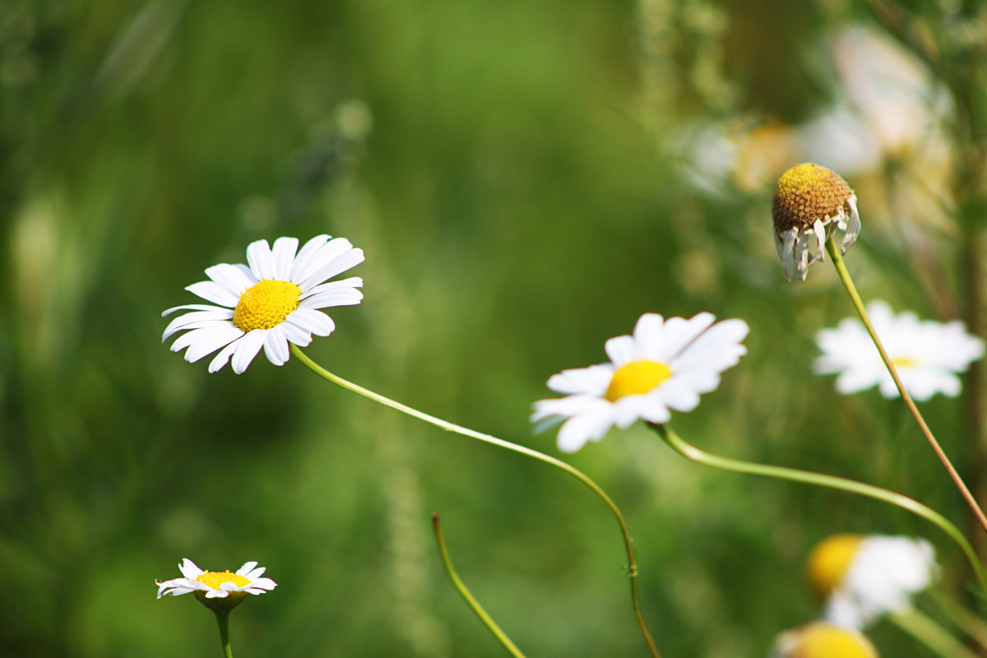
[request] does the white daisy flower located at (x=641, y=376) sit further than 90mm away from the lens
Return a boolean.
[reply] True
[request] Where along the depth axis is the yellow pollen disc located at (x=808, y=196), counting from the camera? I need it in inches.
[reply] It's 5.6in away.
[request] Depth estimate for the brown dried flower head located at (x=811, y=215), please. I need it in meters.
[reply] Its depth is about 0.142m.
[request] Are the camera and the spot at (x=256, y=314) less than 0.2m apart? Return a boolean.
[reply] True
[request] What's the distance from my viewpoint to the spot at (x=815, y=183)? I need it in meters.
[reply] The spot at (x=815, y=183) sits about 0.142m away.
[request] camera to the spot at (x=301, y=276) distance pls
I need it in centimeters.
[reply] Depth: 15.5cm.
